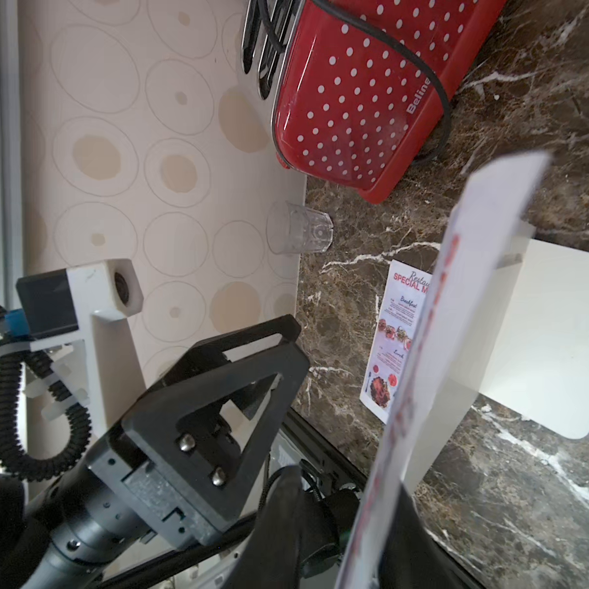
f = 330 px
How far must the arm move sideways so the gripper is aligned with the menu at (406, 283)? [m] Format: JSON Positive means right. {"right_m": 0.087}
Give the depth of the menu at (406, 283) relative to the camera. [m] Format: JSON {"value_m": 0.436}
